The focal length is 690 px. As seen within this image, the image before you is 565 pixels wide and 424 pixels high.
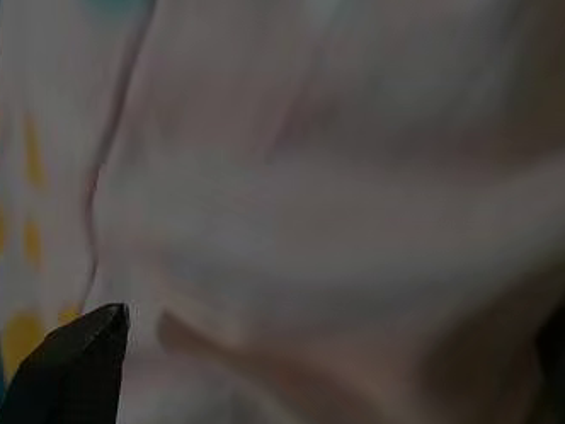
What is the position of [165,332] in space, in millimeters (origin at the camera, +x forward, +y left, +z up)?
(114, 19, -20)

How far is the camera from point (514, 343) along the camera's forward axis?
0.301 feet

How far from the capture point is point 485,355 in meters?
0.092

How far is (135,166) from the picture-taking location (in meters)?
0.107

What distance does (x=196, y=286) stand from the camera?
4.29 inches

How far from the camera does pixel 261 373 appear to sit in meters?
0.121

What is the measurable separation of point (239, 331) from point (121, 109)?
0.132 ft

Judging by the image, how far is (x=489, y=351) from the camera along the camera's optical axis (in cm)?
9.2

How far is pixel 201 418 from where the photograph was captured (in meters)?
0.131

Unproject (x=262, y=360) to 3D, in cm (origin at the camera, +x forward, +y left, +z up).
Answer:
(11.8, 0.3, -2.6)

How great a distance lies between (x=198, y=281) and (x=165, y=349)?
0.051 ft

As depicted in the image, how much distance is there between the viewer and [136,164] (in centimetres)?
10.7

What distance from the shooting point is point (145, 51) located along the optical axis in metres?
0.095

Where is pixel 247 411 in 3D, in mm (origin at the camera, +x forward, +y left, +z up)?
(126, 6, -37)
